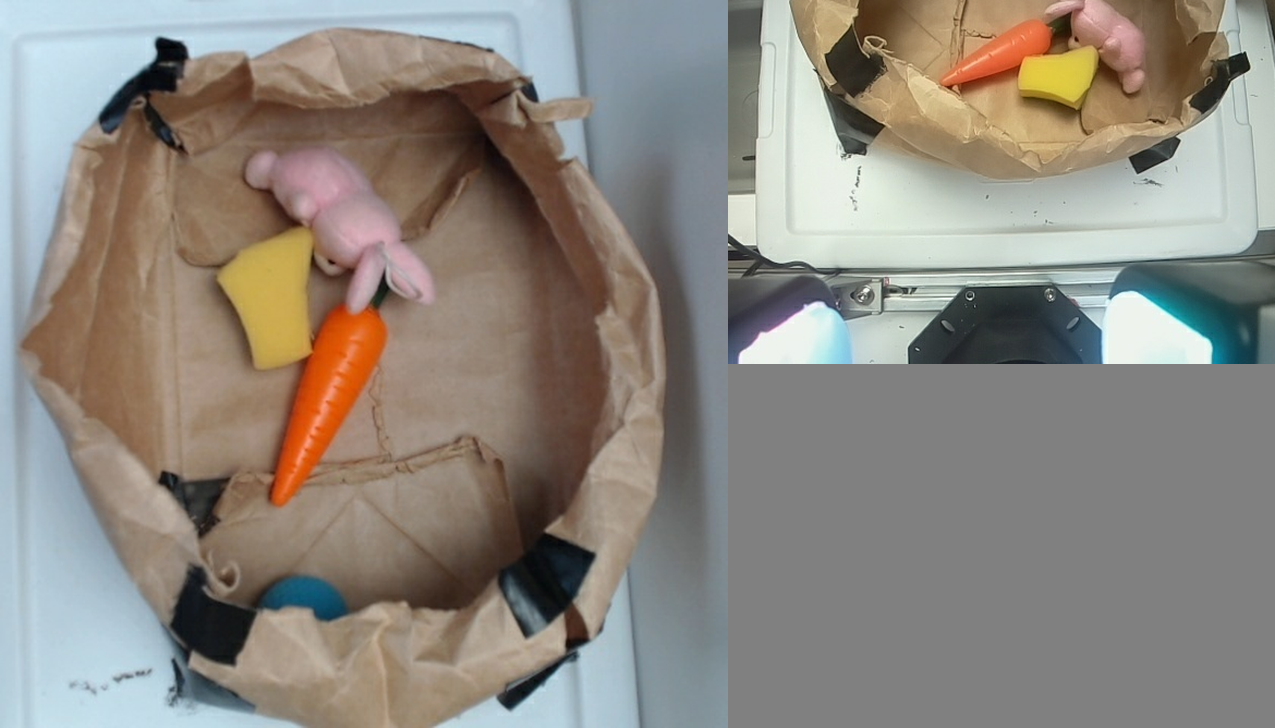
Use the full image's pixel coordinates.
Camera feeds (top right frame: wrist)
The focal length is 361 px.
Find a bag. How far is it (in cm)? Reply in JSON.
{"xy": [956, 128], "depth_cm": 17.6}
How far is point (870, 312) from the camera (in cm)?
28.3
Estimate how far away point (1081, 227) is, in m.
0.288
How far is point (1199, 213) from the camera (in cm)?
28.4
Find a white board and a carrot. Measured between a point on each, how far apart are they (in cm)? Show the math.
White board: at (1011, 209), depth ≈ 29.1 cm
Carrot: at (1000, 51), depth ≈ 27.7 cm
Offset in the image plane ≈ 12.4 cm
Depth offset = 29.1 − 27.7 = 1.4 cm
Distance = √(offset in the image plane² + depth offset²) = √(12.4² + 1.4²) = 12.5 cm
